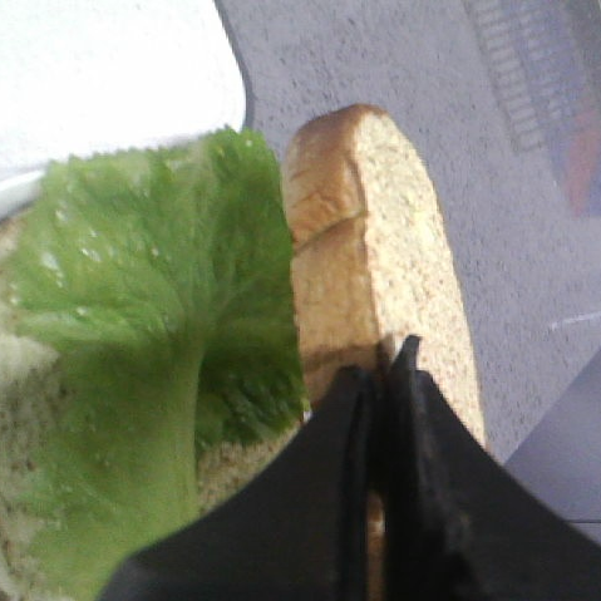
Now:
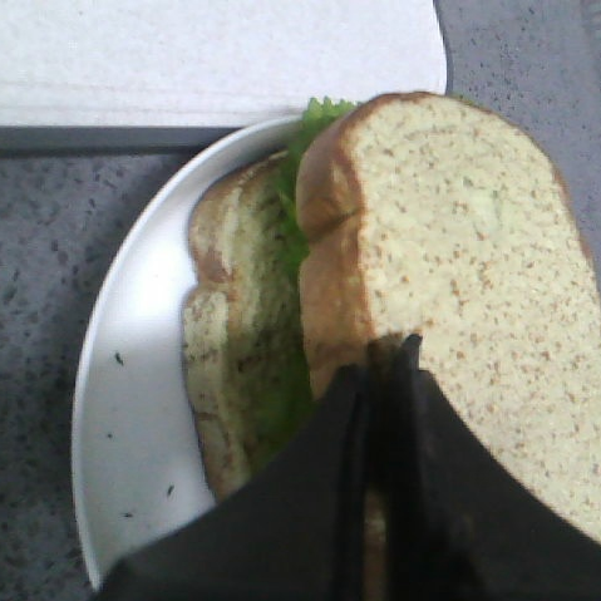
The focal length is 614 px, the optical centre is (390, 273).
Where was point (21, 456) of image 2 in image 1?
out of view
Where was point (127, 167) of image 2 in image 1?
out of view
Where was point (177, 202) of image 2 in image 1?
out of view
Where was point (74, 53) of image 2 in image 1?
out of view
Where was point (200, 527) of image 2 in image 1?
on the gripper
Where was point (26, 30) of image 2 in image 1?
out of view
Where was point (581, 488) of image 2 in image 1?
hidden
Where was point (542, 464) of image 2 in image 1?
hidden
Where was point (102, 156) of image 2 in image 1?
out of view
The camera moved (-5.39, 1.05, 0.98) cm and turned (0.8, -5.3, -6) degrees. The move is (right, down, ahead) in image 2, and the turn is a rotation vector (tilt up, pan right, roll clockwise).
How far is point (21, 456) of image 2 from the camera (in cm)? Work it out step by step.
In image 1: out of view, so can't triangulate
Depth ≈ 13.4 cm
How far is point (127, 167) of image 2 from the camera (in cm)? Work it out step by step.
In image 1: out of view, so can't triangulate
Depth ≈ 16.3 cm
